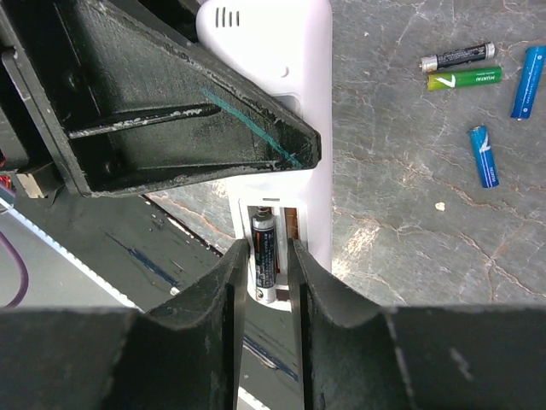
Prompt: Along the viewing direction, how far away is the dark battery @ (x=263, y=272)? I need it in cm. Number only.
Response: 15.2

